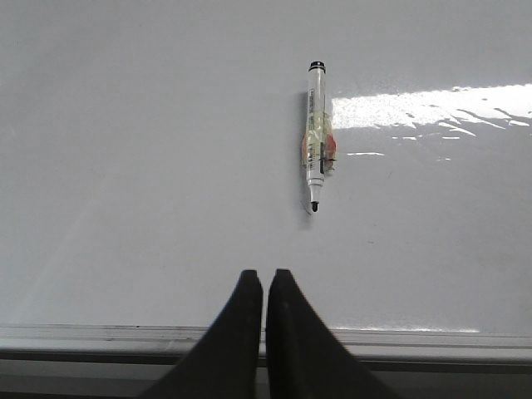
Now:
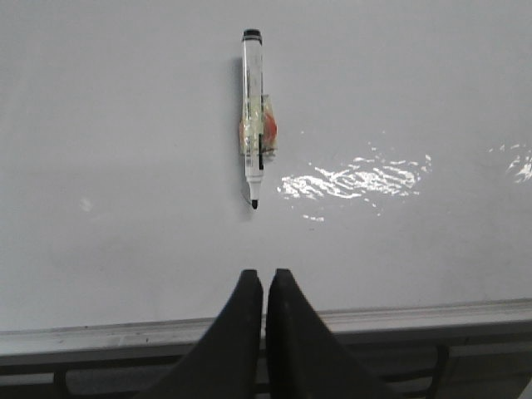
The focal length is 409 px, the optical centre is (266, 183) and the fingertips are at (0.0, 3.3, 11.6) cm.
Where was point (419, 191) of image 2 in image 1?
[484, 208]
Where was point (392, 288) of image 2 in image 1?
[460, 311]
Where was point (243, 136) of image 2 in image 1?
[305, 148]
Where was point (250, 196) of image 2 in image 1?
[310, 201]
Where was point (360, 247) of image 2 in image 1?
[423, 262]
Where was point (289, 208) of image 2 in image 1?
[348, 220]
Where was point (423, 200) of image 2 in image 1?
[489, 218]
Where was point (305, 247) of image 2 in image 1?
[364, 260]
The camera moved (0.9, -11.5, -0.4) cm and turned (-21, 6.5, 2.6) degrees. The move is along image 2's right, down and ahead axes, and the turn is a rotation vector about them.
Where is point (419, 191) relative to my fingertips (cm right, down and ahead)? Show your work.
Match in image 1: (484, 208)
Lens distortion: small
Without the rotation = (484, 208) rotated by (21, -6.5, -2.6) degrees = (434, 48)
Parallax in y = 48 - 191 = -143 px
Pixels from centre = 48 - 183 = -135 px
Depth = (focal length * move down - pixels from centre * move ahead) / parallax = (409 * (-11.5) - (-135) * (-0.4)) / (-143) = (-4703.5 - 54) / (-143) = -4757.5 / (-143) = 33.3 cm
Right of the camera = (x - centre x) * depth / focal length = (419 - 266) * 33.3 / 409 = 12.5 cm
Down from the camera = (y - centre y) * depth / focal length = (191 - 183) * 33.3 / 409 = 0.7 cm
From the fingertips = (right, down, depth) - fingertips = (12.5, 0.7, 33.3) - (0.0, 3.3, 11.6) = (12.5, -2.6, 21.7) cm
Between the fingers? no
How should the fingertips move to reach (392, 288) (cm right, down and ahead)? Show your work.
Match in image 1: (460, 311)
Lens distortion: small
Without the rotation = (460, 311) rotated by (21, -6.5, -2.6) degrees = (401, 148)
Parallax in y = 148 - 288 = -140 px
Pixels from centre = 148 - 183 = -35 px
Depth = (focal length * move down - pixels from centre * move ahead) / parallax = (409 * (-11.5) - (-35) * (-0.4)) / (-140) = (-4703.5 - 14) / (-140) = -4717.5 / (-140) = 33.7 cm
Right of the camera = (x - centre x) * depth / focal length = (392 - 266) * 33.7 / 409 = 10.4 cm
Down from the camera = (y - centre y) * depth / focal length = (288 - 183) * 33.7 / 409 = 8.7 cm
From the fingertips = (right, down, depth) - fingertips = (10.4, 8.7, 33.7) - (0.0, 3.3, 11.6) = (10.4, 5.4, 22.1) cm
Between the fingers? no
